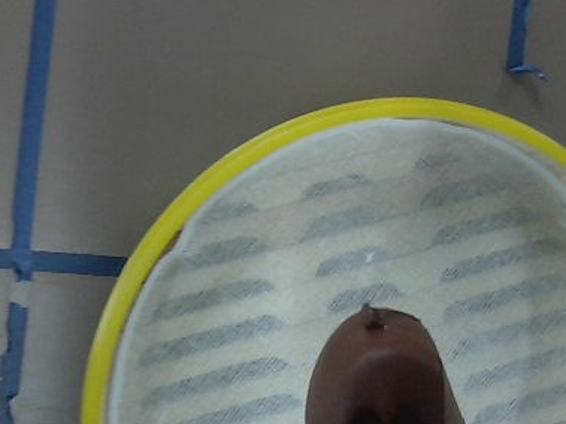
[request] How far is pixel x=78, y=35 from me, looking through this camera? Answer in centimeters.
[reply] 35.0 centimeters
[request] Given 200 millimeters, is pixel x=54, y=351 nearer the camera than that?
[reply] nope
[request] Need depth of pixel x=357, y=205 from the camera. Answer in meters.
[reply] 0.338 meters
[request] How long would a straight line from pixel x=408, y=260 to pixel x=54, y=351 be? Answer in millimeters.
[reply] 182 millimeters
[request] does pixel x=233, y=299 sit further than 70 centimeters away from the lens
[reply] nope
